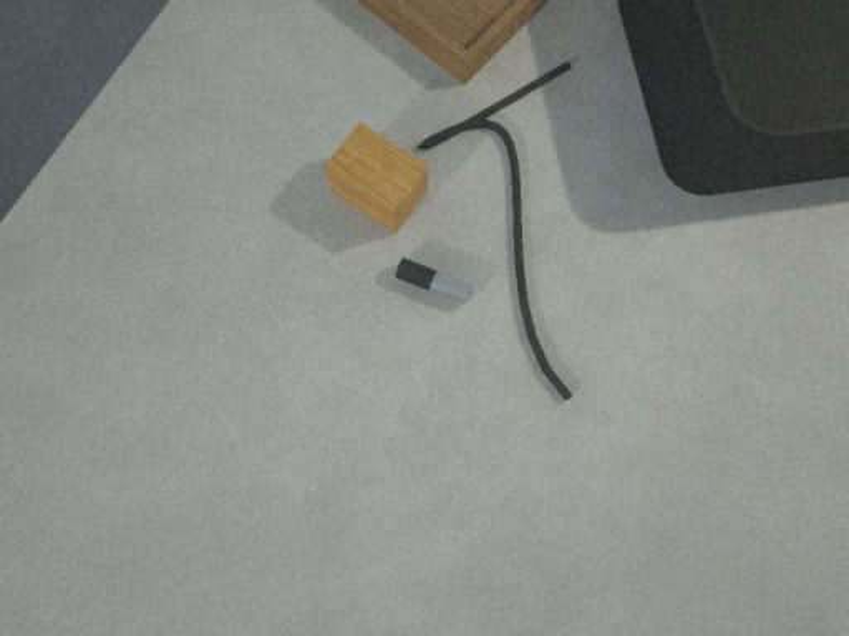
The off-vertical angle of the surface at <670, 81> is 0°.
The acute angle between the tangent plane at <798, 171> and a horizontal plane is 90°.
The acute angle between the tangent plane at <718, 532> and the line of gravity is 90°.
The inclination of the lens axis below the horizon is 78°.
